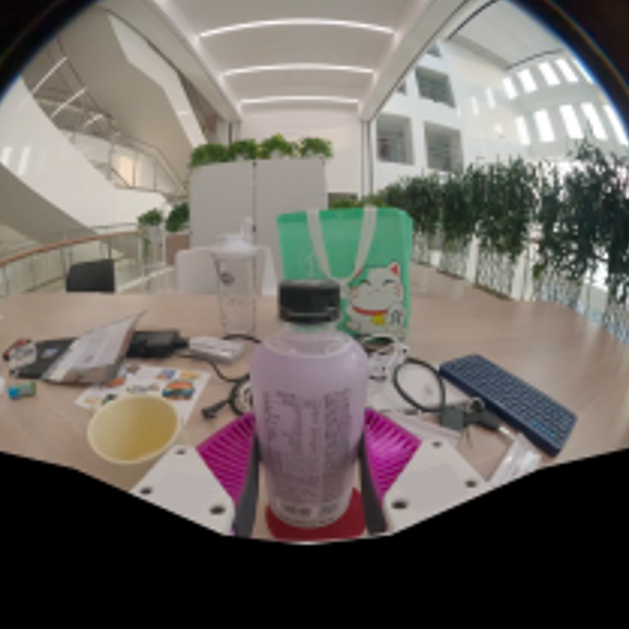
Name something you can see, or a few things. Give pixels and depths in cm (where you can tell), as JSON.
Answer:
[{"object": "yellow cup", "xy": [130, 431], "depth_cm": 19.3}, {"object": "table", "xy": [61, 452]}, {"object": "clear plastic water bottle", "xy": [308, 392]}, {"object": "black keyboard", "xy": [510, 401], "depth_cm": 28.9}]

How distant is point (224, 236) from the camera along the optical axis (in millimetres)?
484

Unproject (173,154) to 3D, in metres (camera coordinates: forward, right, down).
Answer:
(4.699, -3.354, -3.769)

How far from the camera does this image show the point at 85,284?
1161mm

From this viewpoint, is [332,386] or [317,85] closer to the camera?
[332,386]

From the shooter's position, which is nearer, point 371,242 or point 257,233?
point 371,242

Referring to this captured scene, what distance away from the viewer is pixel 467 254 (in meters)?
2.99

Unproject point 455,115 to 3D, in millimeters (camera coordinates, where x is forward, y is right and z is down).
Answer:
(4022, 3352, -4568)

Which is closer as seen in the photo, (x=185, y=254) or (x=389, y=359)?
(x=389, y=359)

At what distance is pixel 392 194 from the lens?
14.281 feet

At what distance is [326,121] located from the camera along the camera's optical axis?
19.246 ft

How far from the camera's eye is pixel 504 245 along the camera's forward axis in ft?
7.27

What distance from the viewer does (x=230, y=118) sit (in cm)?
590.4

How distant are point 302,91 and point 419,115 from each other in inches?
122.86

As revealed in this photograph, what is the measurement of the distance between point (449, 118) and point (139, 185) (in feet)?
23.57

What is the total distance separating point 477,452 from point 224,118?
8.68m

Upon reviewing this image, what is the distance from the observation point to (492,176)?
2.11 metres

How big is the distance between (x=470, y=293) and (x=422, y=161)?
4.57m
